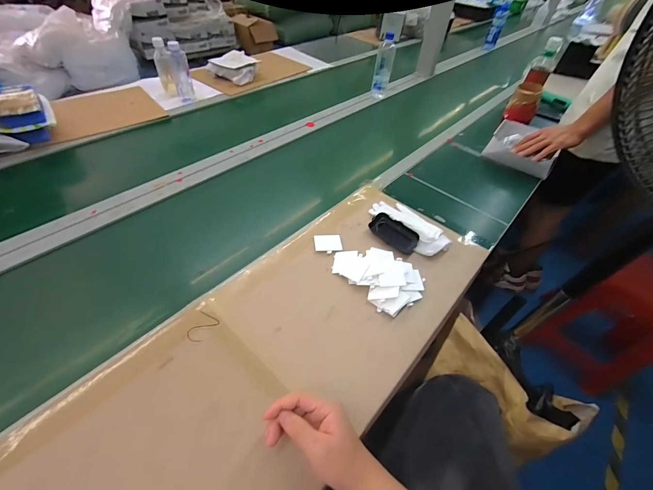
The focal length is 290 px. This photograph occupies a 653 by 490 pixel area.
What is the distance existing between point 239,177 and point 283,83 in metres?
0.62

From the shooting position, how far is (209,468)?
14.32 inches

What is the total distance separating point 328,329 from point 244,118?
976 millimetres

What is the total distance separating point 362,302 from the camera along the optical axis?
53.0 centimetres

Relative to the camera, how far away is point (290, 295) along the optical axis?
54.0cm

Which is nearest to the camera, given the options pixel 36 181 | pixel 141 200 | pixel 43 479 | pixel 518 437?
pixel 43 479

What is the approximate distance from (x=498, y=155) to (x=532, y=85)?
406 mm

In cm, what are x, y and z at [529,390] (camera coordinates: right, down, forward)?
(39.1, 28.1, 55.9)

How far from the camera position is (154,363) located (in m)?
0.43

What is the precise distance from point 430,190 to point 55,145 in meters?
1.07

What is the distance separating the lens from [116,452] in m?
0.36

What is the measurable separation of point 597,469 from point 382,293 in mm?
1214

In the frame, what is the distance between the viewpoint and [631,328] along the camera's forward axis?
3.879 ft

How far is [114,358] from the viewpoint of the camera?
1.444 feet

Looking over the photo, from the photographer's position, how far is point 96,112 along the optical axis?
1034mm

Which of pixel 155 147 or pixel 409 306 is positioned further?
pixel 155 147

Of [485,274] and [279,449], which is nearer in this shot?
[279,449]

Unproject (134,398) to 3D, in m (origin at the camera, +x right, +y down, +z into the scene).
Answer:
(-0.263, 0.209, 0.396)

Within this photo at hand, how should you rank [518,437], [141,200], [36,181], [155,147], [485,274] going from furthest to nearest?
[485,274] → [155,147] → [36,181] → [141,200] → [518,437]

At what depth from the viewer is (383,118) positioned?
4.173 feet

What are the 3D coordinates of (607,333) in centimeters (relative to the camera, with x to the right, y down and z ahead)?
(122.5, 38.4, 126.6)

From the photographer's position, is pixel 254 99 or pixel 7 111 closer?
pixel 7 111

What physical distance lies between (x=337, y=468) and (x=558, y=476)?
4.122ft
